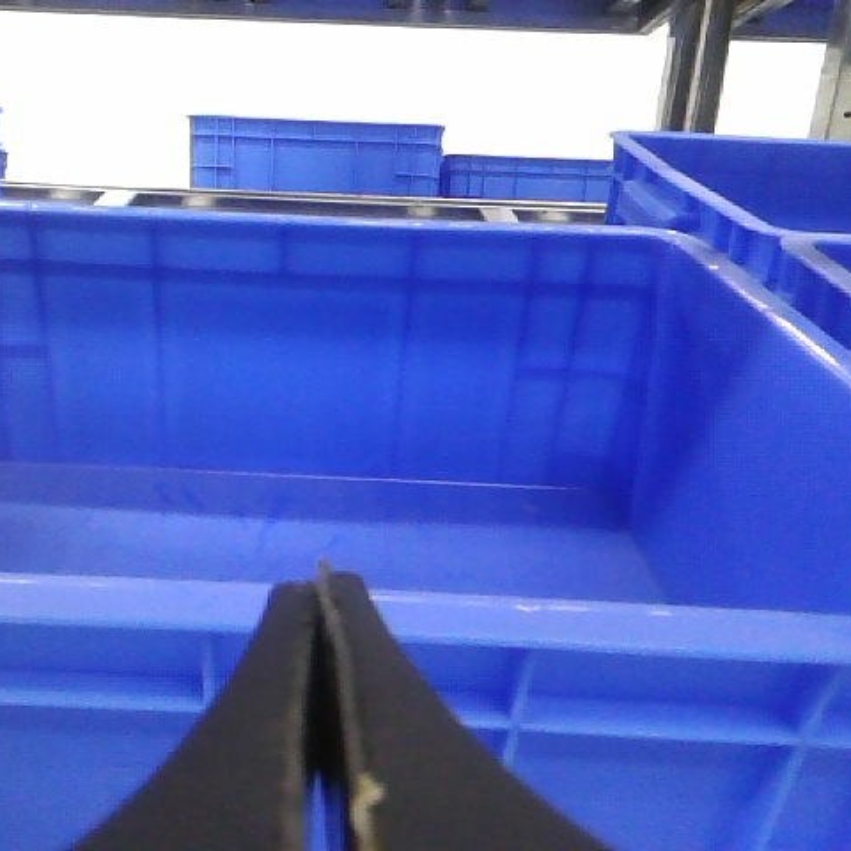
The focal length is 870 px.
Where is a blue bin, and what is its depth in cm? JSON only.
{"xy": [261, 155], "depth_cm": 149.6}
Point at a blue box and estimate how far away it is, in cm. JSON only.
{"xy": [513, 178], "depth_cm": 180.5}
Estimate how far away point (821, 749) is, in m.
0.204
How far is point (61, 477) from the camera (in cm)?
51.9
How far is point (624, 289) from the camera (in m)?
0.474
